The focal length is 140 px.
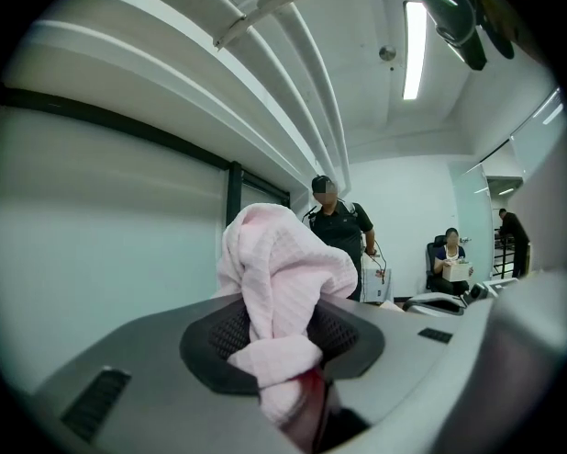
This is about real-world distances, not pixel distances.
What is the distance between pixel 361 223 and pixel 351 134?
8.242ft

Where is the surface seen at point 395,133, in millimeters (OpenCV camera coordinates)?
(2272, -1871, 2015)

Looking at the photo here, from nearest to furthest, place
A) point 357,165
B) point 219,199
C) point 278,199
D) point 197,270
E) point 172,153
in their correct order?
point 172,153 < point 197,270 < point 219,199 < point 278,199 < point 357,165

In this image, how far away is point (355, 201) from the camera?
7.938 ft

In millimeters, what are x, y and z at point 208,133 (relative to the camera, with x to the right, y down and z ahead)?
(-413, -518, 622)

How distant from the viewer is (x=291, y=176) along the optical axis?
1.320m

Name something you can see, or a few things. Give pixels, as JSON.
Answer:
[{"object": "seated person", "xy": [452, 261]}, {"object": "towel", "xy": [281, 270]}]

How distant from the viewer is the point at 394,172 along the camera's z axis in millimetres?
2074

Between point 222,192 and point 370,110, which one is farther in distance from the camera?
point 370,110

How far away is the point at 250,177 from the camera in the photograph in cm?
115.5

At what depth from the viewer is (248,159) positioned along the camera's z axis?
954mm

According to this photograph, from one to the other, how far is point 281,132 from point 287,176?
43.1 cm

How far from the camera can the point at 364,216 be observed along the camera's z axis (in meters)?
1.054

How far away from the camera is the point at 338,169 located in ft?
8.553

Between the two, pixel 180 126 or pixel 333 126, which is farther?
pixel 333 126

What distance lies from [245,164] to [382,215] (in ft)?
7.847

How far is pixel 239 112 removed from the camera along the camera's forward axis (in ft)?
2.268

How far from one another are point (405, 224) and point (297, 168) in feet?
6.936
